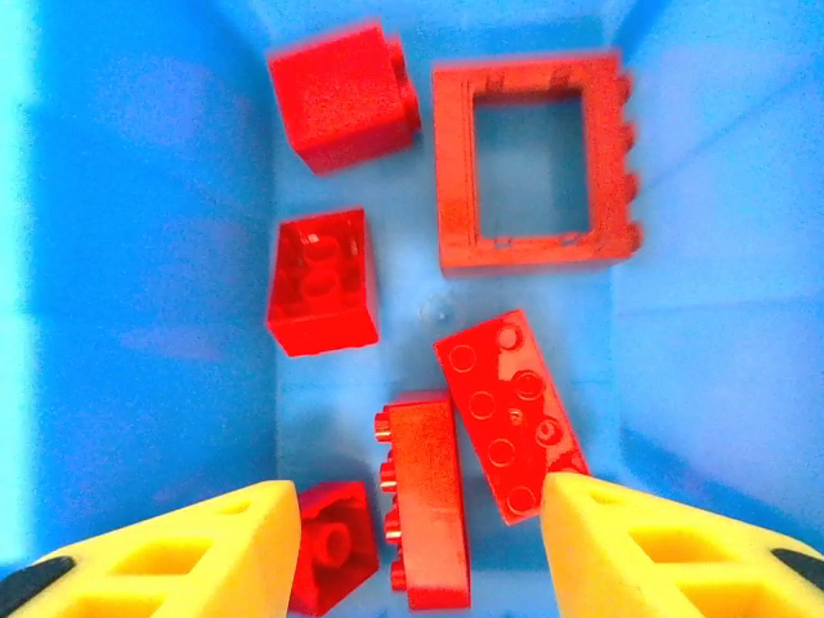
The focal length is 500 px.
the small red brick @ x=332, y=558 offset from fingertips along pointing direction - 1.6 inches
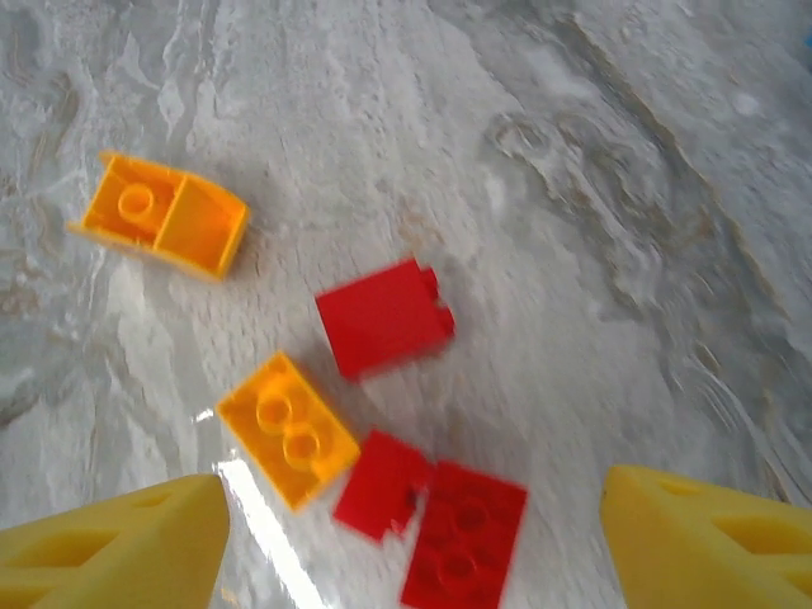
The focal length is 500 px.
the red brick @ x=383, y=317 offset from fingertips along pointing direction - 3.3 inches
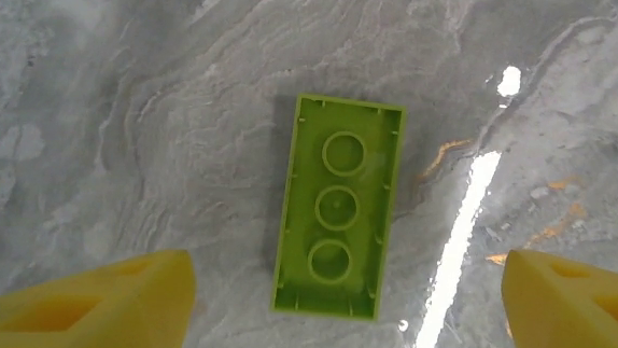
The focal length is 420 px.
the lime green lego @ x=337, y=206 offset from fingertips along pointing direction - 1.3 inches
